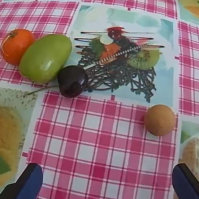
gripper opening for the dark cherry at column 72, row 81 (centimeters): 2.5
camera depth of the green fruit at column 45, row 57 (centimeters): 14.1
